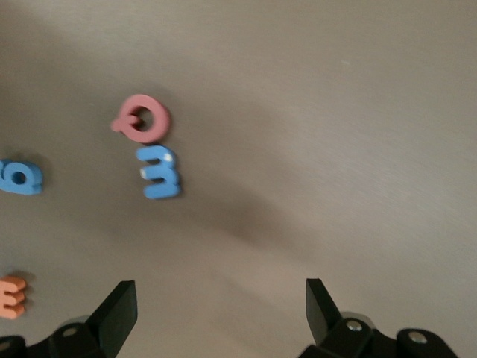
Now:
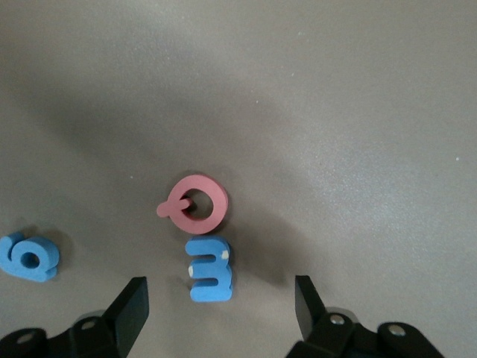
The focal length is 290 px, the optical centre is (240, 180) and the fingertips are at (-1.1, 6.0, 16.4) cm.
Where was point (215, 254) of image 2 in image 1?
[160, 158]
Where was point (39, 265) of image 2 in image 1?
[26, 182]
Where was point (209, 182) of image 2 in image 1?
[151, 100]
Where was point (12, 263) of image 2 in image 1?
[4, 181]
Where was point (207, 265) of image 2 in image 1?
[155, 167]
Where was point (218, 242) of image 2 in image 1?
[162, 148]
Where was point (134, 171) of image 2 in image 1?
[93, 99]
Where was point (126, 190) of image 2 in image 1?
[87, 114]
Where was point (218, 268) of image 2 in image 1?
[164, 169]
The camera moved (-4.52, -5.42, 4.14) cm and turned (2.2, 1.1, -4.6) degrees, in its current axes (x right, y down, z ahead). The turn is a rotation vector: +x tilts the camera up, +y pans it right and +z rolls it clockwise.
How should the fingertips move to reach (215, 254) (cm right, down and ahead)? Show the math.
Match in image 1: (160, 158)
Lens distortion: small
Corrected for the turn = (160, 158) rotated by (-2.2, -1.1, 4.6) degrees = (156, 162)
Disparity in y = 162 - 254 = -92 px
Pixels from centre = 162 - 180 = -18 px
Depth = (focal length · move down - pixels from centre · move ahead) / disparity = (290 · (-5.42) - (-18) · 4.14) / (-92) = (-1571.8 - (-74.52)) / (-92) = -1497.28 / (-92) = 16.3 cm
Right of the camera = (x - centre x) · depth / focal length = (215 - 240) · 16.3 / 290 = -1.4 cm
Down from the camera = (y - centre y) · depth / focal length = (254 - 180) · 16.3 / 290 = 4.2 cm
Offset = (right, down, depth) - fingertips = (-1.4, 4.2, 16.3) - (-1.1, 6.0, 16.4) = (-0.3, -1.8, -0.1) cm
Between the fingers? maybe
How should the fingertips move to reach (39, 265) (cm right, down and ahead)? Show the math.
Match in image 1: (26, 182)
Lens distortion: small
Corrected for the turn = (26, 182) rotated by (-2.2, -1.1, 4.6) degrees = (17, 176)
Disparity in y = 176 - 265 = -89 px
Pixels from centre = 176 - 180 = -4 px
Depth = (focal length · move down - pixels from centre · move ahead) / disparity = (290 · (-5.42) - (-4) · 4.14) / (-89) = (-1571.8 - (-16.56)) / (-89) = -1555.24 / (-89) = 17.5 cm
Right of the camera ≈ -12.4 cm
Down from the camera ≈ 5.2 cm
Offset = (right, down, depth) - fingertips = (-12.4, 5.2, 17.5) - (-1.1, 6.0, 16.4) = (-11.3, -0.8, 1.1) cm
Between the fingers? no
